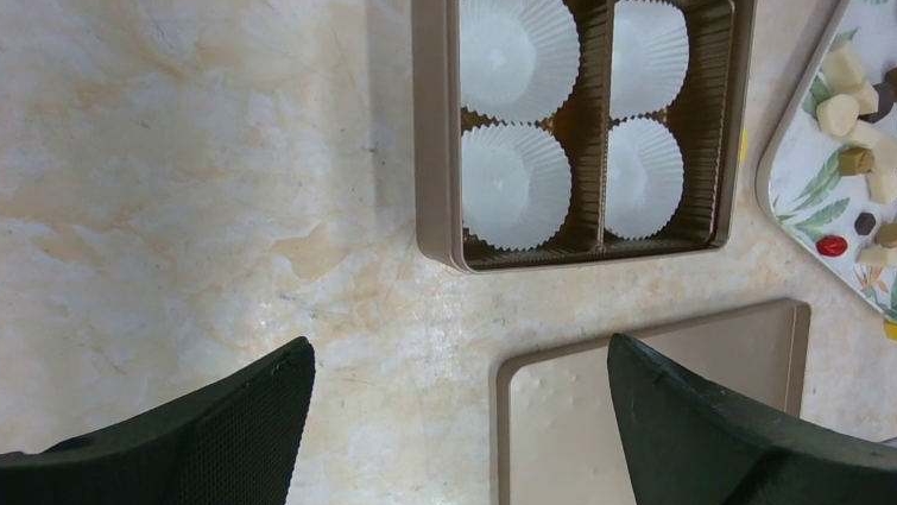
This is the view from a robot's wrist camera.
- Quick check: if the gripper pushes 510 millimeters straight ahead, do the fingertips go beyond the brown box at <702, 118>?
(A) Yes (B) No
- (A) Yes
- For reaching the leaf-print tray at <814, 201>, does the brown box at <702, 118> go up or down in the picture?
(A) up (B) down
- (B) down
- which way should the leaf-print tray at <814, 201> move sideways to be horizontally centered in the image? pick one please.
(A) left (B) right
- (A) left
